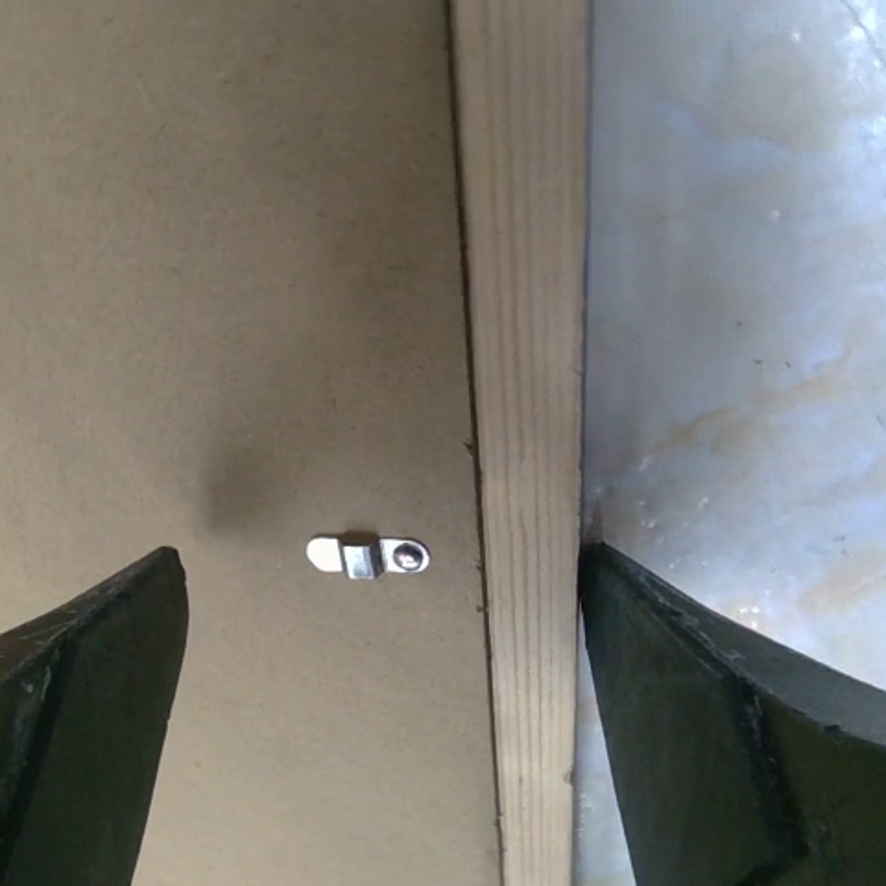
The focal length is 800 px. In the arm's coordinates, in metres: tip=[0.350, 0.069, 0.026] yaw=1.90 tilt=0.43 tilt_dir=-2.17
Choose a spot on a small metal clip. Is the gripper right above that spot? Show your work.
Small metal clip: pixel (357, 554)
Spot straight below the gripper: (390, 544)
Offset right in the image ≈ -0.007 m
Offset up in the image ≈ -0.004 m
Image right, in the arm's axes = (cos(yaw), sin(yaw)) = (cos(1.90), sin(1.90)) = (-0.323, 0.946)
Image up, in the arm's axes = (-sin(yaw), cos(yaw)) = (-0.946, -0.323)
Move = offset right × image right + offset up × image up = -0.007 × (-0.323, 0.946) + (-0.004) × (-0.946, -0.323) = (0.006, -0.005) m
New position = tip + move = (0.350, 0.069) + (0.006, -0.005) = (0.356, 0.064) m
Distance to move = √(0.006² + (-0.005)²) = 0.008 m
Lined up (within 0.02 m)? 0.008 < 0.02, so yes
